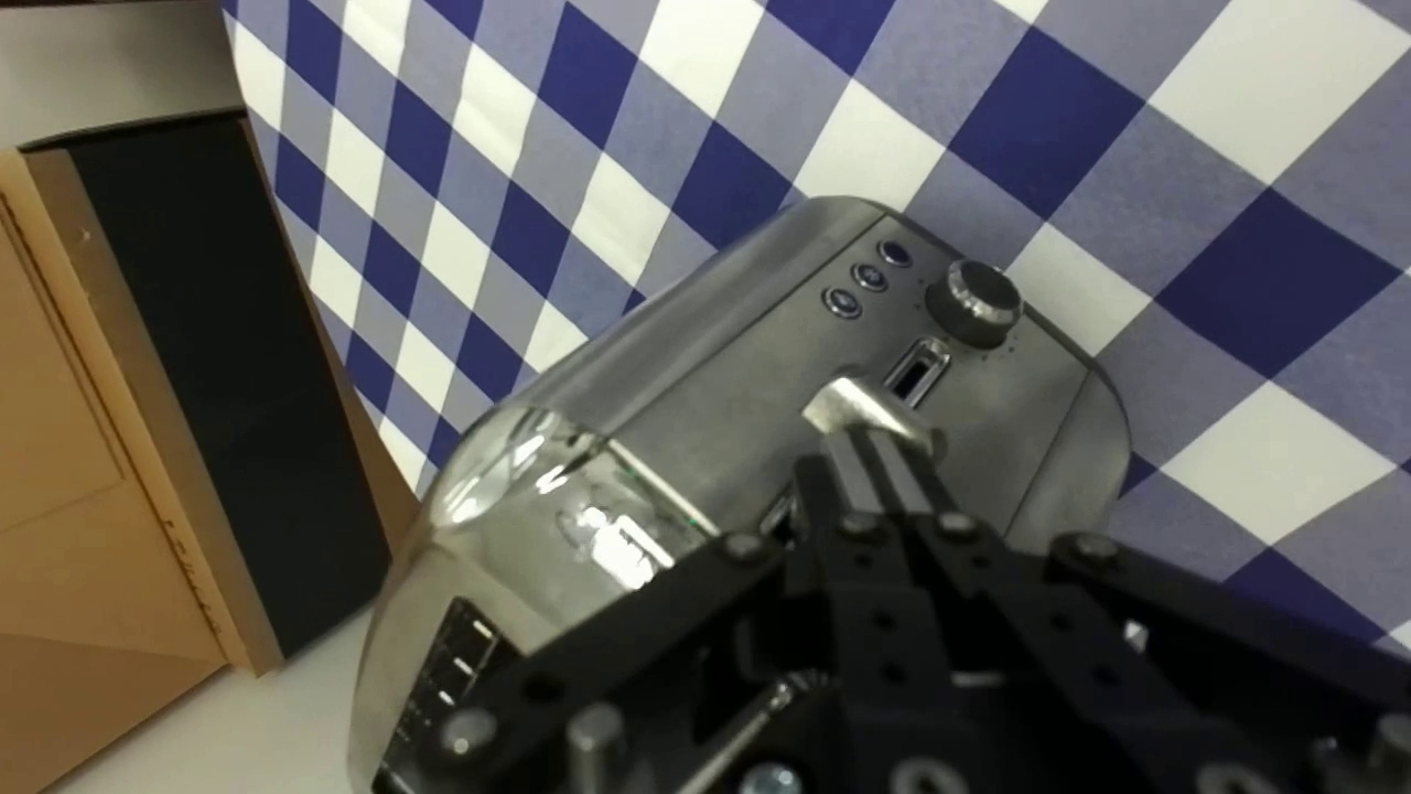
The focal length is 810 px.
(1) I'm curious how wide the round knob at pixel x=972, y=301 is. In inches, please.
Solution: approx. 0.9 inches
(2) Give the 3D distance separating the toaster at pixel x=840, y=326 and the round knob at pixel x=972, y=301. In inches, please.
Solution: approx. 1.7 inches
